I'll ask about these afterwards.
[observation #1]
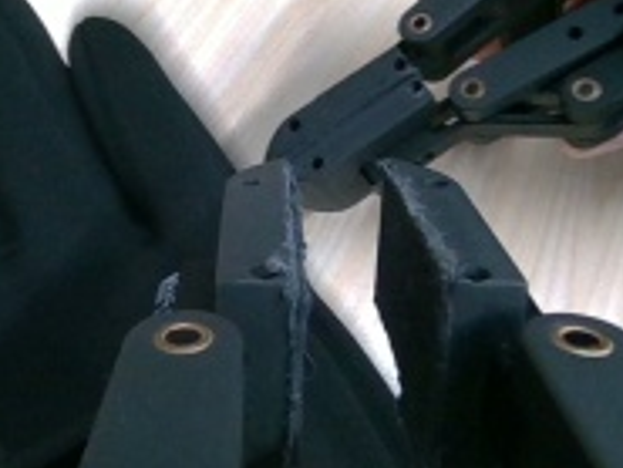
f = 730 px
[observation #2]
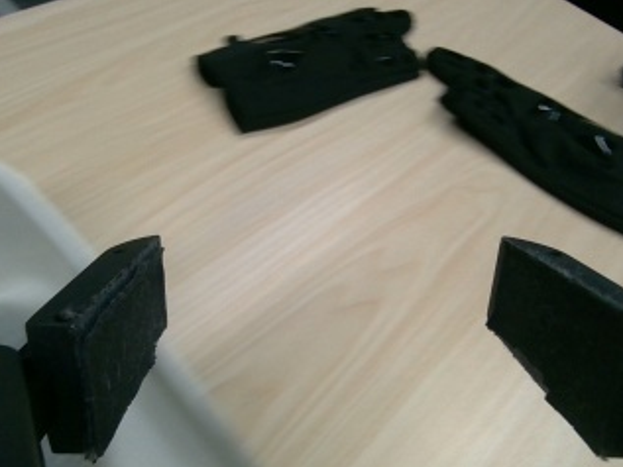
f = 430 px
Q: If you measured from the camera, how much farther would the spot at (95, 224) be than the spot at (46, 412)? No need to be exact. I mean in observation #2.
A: Looks like 19 centimetres.
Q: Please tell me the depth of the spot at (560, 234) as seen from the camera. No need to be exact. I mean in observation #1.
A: Its depth is about 23 centimetres.
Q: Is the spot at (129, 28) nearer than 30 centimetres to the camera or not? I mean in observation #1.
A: yes
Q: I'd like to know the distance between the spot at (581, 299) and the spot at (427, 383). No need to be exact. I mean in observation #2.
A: I get 18 centimetres.
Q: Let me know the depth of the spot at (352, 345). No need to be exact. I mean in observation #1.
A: 18 centimetres from the camera.
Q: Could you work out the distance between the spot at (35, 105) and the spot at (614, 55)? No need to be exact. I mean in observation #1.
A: roughly 13 centimetres
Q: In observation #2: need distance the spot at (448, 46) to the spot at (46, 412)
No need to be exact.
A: They're about 44 centimetres apart.
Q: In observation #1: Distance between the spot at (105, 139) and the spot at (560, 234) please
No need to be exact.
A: approx 14 centimetres
